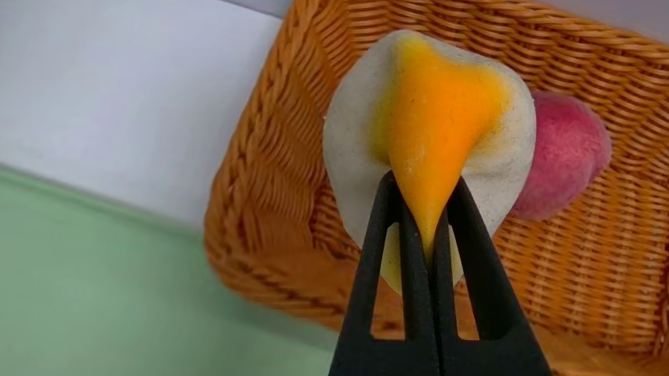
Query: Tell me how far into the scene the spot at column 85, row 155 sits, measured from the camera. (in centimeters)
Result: 33.0
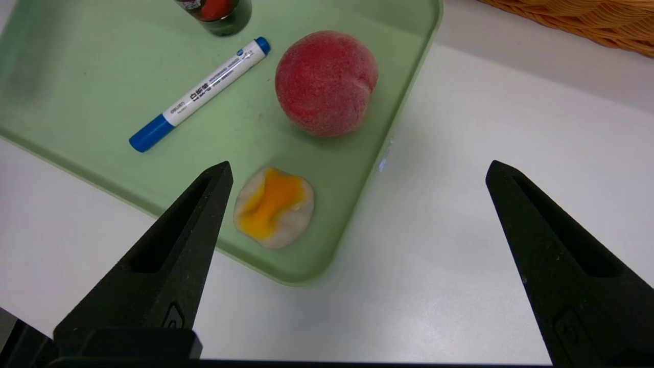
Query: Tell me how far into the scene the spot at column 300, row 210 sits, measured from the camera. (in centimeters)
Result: 24.3
